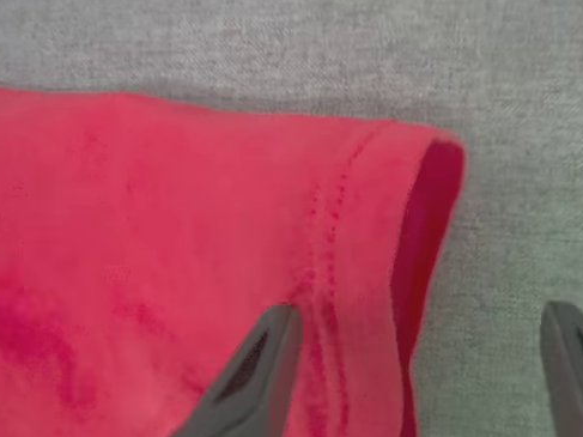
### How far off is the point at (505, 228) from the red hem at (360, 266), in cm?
Roughly 4.0 centimetres

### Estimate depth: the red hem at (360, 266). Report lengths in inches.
Roughly 4.3 inches

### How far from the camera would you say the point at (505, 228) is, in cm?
Roughly 12.7 centimetres

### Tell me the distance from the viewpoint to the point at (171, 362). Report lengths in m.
Roughly 0.143 metres

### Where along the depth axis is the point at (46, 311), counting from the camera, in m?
Roughly 0.163 metres

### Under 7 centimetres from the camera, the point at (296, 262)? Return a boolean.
False

